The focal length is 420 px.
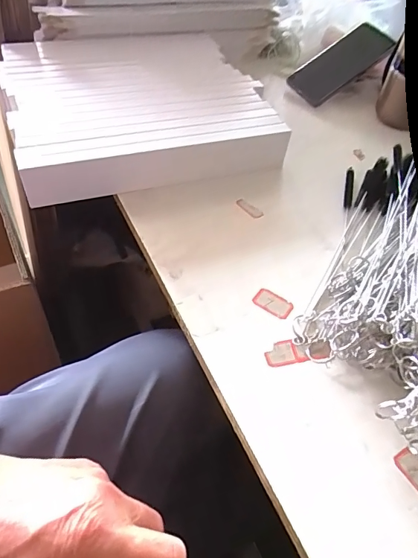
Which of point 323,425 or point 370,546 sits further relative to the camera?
point 323,425

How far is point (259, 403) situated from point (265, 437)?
0.027 m

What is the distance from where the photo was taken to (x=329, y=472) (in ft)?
0.991

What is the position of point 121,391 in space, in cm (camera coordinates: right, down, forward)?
(-7.2, 9.3, 34.5)

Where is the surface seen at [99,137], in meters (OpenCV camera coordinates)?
(-0.160, -0.207, 0.609)

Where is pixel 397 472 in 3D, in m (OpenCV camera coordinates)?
(0.138, 0.142, 0.307)

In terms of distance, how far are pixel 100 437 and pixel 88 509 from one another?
11.1cm

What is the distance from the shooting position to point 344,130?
0.606 m

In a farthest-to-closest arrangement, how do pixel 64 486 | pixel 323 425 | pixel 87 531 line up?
1. pixel 323 425
2. pixel 64 486
3. pixel 87 531

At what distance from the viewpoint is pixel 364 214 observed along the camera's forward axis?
1.575ft

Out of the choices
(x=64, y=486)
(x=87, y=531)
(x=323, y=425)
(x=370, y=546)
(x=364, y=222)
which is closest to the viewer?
(x=87, y=531)

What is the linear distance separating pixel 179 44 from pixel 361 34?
0.897ft

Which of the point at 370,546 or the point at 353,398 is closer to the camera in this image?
the point at 370,546

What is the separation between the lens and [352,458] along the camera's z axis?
30.9cm

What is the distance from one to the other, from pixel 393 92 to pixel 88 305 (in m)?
0.806

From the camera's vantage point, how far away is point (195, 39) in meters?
0.622

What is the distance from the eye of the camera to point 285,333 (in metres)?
0.375

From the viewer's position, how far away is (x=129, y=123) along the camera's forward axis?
0.626 m

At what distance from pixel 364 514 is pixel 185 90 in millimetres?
576

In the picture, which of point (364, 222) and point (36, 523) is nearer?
point (36, 523)

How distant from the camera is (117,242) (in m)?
0.998

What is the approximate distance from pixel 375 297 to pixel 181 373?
0.178 m

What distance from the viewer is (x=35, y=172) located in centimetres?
42.2
